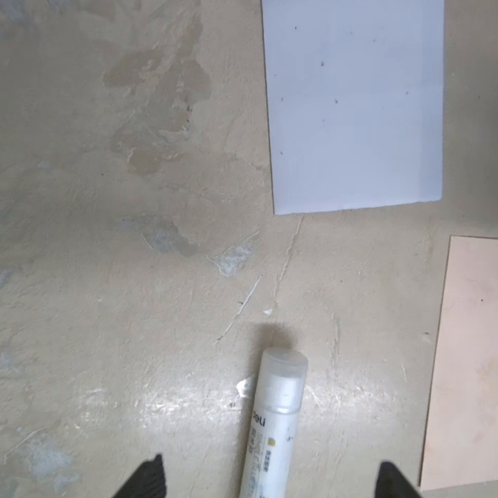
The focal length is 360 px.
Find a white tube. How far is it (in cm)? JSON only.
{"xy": [284, 364], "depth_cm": 18.7}
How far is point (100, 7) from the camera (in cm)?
16.2
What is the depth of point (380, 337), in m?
0.221
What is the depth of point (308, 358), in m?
0.210
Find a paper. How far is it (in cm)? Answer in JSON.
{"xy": [352, 29], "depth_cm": 17.7}
